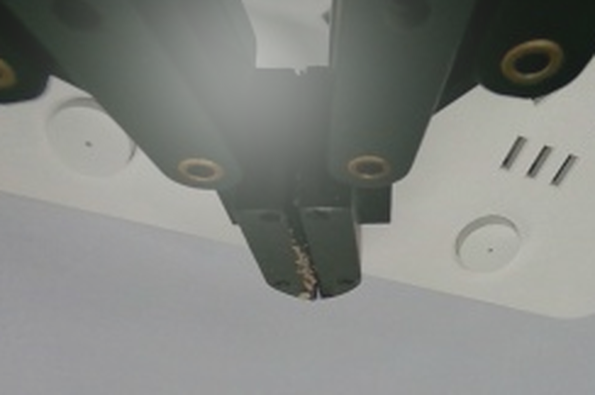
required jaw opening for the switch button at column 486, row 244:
15 millimeters
